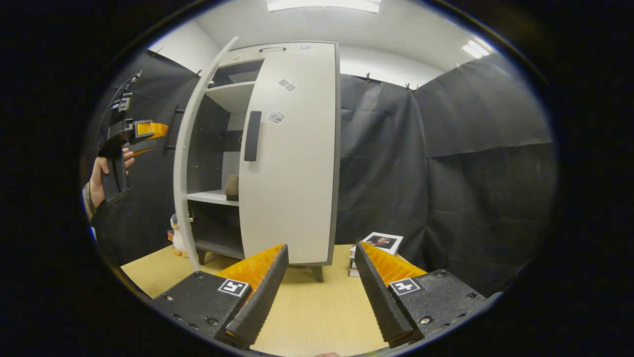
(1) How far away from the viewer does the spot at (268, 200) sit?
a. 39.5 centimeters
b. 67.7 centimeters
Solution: a. 39.5 centimeters
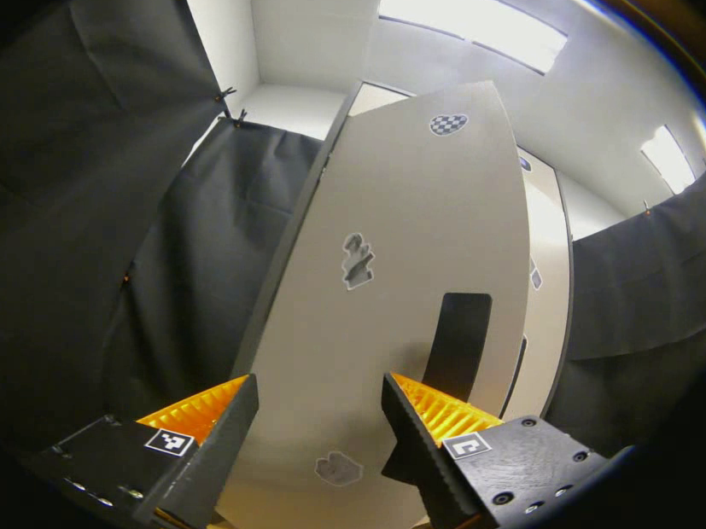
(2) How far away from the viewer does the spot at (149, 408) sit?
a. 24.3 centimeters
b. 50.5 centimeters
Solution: b. 50.5 centimeters
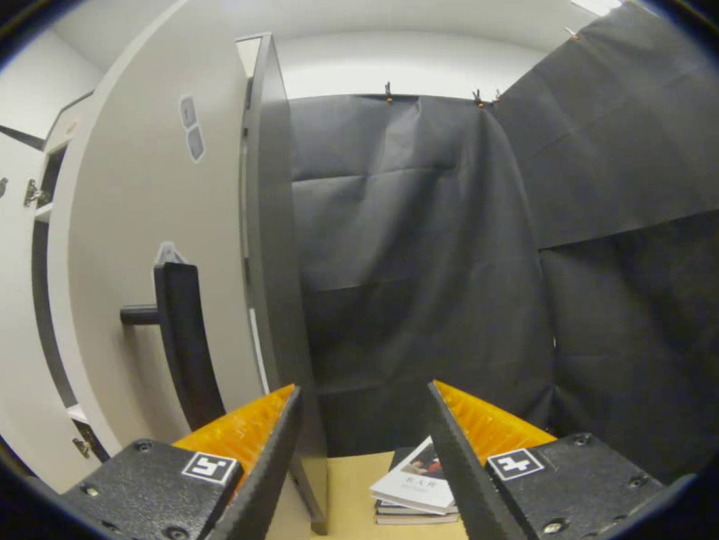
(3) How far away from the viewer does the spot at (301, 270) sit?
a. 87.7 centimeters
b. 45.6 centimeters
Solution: a. 87.7 centimeters
